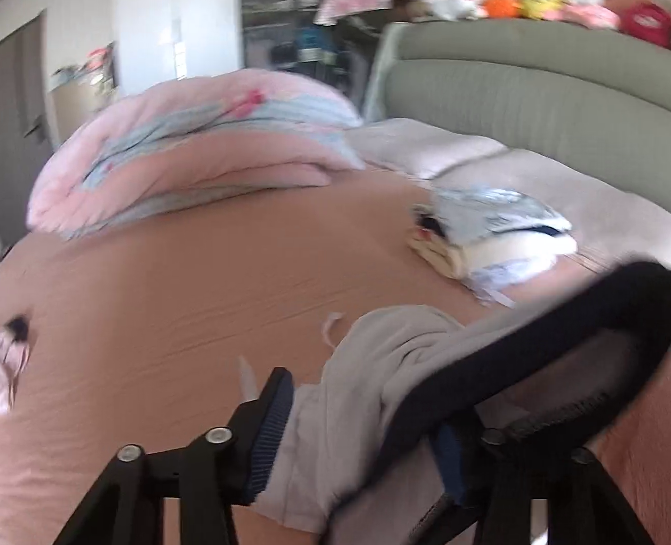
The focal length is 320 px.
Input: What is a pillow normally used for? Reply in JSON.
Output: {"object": "pillow", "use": "supporting the head while resting or sleeping"}
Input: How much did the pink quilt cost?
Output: I can't tell the quilt's price from the photo.
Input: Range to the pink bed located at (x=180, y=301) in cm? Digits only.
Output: 44.0
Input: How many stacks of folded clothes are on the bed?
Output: There is one stack of folded clothes on the bed.
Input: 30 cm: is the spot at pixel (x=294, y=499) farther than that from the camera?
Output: No
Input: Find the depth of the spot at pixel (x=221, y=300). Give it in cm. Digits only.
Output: 43.6
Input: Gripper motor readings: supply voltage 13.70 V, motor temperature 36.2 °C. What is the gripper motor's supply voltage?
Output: The gripper motor's supply voltage is 13.70 V.
